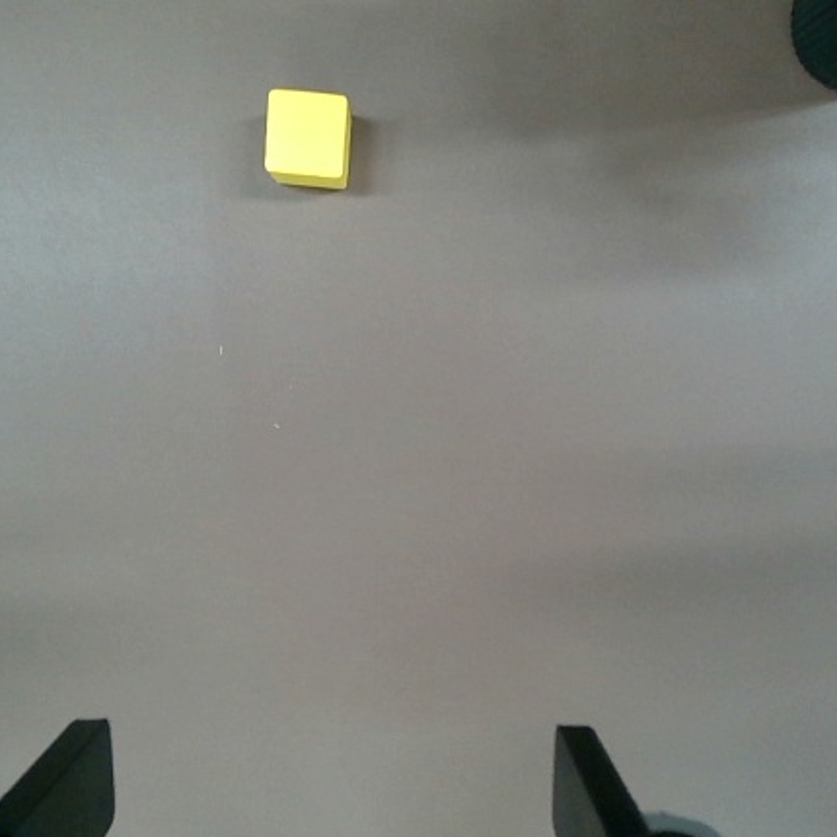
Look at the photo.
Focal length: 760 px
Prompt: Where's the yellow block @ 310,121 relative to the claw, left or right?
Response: left

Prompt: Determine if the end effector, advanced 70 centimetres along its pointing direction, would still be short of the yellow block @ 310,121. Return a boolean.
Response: false

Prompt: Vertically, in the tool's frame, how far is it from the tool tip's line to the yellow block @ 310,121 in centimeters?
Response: up: 23.9

